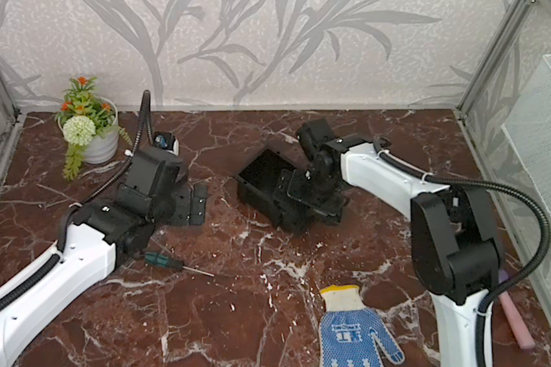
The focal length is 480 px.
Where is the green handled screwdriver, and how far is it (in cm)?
(159, 258), 94.3 cm
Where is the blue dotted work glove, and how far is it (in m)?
(352, 337), 0.863 m
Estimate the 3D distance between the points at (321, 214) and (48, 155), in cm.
65.7
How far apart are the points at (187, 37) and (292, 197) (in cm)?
46.1
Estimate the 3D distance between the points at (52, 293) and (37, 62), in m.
0.81
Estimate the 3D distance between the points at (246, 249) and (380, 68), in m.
0.58
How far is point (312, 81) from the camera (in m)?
1.22
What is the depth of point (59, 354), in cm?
85.3
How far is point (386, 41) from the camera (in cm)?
113.5
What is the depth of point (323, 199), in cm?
90.4
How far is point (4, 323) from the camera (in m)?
0.45
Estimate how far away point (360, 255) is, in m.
0.98
